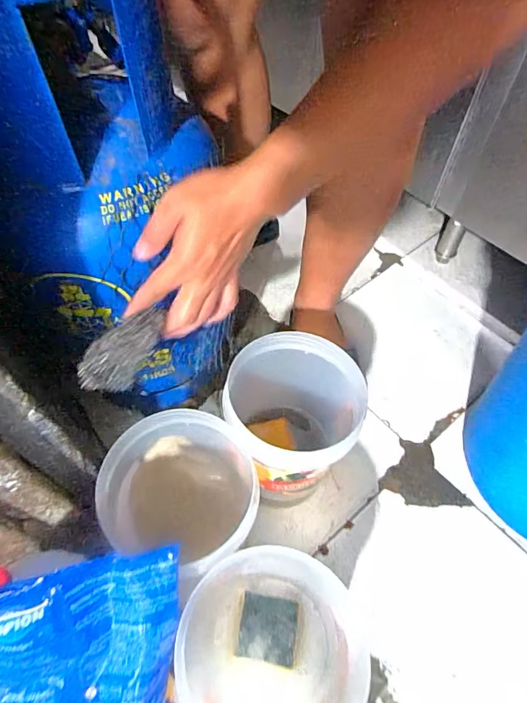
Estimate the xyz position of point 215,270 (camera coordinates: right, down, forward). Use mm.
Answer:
(-44, -72, 391)

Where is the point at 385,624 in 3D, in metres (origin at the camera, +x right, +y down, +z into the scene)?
(0.157, 0.353, 0.559)

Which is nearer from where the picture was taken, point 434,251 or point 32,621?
point 32,621

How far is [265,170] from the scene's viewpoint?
35.7 centimetres

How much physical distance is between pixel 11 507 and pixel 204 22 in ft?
1.896

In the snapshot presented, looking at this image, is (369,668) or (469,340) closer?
(369,668)

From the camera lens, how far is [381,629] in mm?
555

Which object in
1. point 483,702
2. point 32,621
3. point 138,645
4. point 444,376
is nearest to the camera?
point 32,621

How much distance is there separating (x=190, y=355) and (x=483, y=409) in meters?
0.436

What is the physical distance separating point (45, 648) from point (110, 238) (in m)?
0.352

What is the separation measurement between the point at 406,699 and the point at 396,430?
35.1cm

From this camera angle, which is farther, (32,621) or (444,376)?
(444,376)

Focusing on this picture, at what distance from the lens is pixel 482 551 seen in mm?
612

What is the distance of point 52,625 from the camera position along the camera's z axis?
0.333 meters

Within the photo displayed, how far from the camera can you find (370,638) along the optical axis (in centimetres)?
54.8

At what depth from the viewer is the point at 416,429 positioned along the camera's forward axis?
0.712 meters

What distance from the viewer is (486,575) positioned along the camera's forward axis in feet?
1.949

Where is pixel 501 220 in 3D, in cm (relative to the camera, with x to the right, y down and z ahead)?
(40.6, -22.3, 75.3)

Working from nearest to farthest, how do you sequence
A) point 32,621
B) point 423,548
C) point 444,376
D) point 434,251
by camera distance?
1. point 32,621
2. point 423,548
3. point 444,376
4. point 434,251

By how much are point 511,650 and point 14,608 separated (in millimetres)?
577

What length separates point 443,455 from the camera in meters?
0.727

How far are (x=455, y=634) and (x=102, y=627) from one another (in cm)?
45.1

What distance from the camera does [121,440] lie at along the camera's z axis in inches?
18.11
